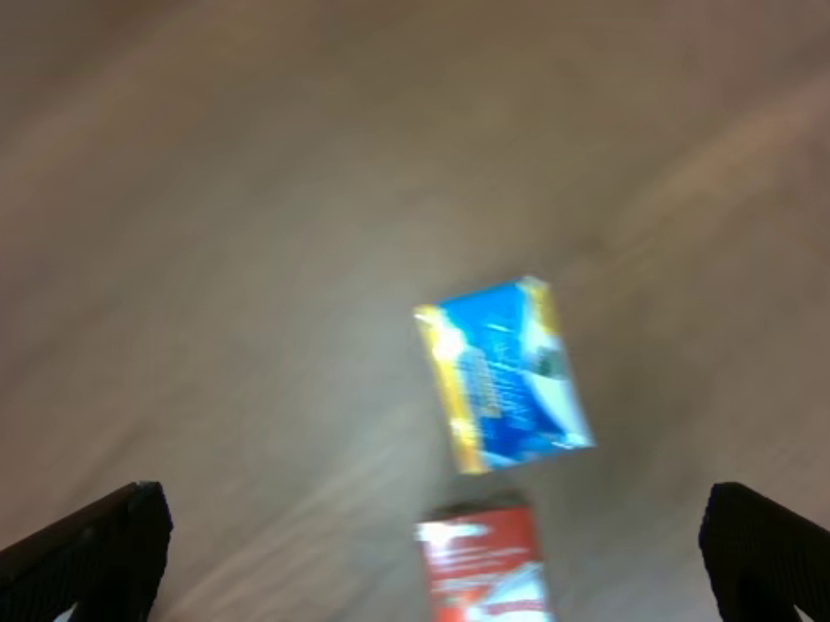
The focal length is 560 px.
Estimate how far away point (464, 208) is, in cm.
40.0
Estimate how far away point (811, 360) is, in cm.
37.3
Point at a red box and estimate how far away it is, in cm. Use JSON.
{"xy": [485, 567], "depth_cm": 34.1}
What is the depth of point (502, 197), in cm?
39.9
